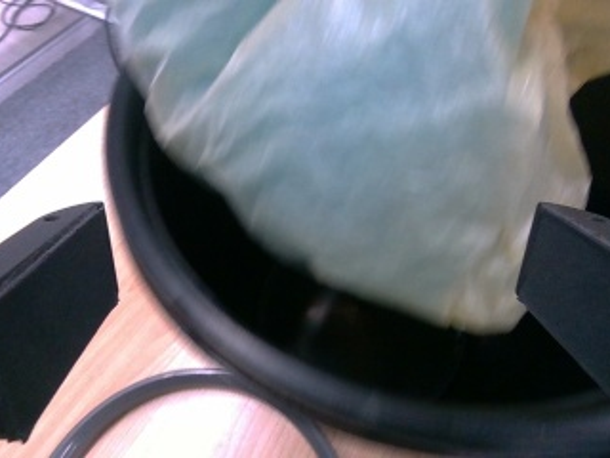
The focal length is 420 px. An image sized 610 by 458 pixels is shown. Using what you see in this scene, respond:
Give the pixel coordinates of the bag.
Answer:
(366, 153)

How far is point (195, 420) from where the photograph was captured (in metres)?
0.345

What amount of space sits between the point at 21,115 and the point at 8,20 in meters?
0.640

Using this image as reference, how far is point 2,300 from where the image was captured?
5.9 cm

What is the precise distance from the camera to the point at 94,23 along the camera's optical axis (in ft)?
5.599

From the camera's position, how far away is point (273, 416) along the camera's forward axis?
34.6cm

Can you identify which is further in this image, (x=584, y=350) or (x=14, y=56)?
(x=14, y=56)

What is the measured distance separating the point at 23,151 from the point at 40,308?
5.182 ft

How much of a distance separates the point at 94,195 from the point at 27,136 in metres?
1.187

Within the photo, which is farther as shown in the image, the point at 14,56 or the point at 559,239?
the point at 14,56

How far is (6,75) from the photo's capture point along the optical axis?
5.057 ft

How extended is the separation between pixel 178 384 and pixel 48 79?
5.309ft

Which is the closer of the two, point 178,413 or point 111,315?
point 178,413

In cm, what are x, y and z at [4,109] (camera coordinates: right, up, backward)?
(-108.0, 42.9, -144.4)

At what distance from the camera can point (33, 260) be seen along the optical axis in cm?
6.7

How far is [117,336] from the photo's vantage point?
0.382 meters

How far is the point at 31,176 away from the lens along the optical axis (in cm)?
48.2

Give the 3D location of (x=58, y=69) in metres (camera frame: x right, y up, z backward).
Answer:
(-0.953, 0.614, -1.556)
